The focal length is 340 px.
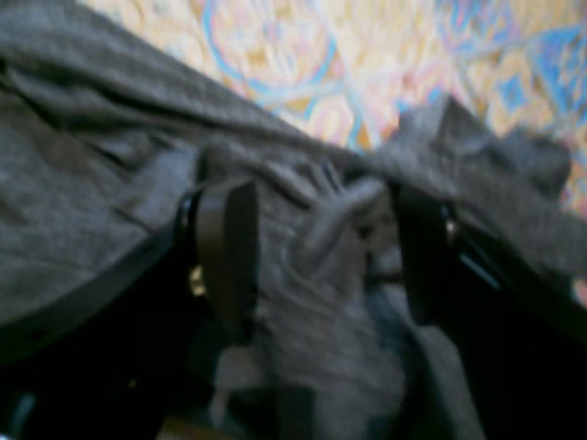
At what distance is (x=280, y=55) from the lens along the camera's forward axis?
0.222m

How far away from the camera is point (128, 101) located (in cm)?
17.4

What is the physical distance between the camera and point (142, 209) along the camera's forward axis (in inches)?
5.71

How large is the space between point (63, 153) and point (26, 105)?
2.8 cm

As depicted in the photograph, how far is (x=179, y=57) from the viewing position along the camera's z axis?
20.7 cm

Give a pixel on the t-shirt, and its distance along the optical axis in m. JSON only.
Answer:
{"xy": [52, 202], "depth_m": 0.161}

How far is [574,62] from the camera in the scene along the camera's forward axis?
0.281 m

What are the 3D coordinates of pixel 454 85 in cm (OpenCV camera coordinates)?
(12.3, -10.3, 24.6)

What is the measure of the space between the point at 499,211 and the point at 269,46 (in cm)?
17.2

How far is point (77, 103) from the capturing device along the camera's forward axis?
0.554ft

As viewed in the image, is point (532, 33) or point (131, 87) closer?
point (131, 87)

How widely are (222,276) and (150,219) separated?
0.070m

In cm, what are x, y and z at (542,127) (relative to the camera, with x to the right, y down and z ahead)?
(20.2, -7.5, 25.4)

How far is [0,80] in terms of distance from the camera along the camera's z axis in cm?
16.9

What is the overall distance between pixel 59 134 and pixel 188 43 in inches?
3.58

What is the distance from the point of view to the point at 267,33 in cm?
22.3

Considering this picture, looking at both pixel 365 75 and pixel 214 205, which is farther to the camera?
pixel 365 75

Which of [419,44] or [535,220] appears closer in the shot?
[535,220]
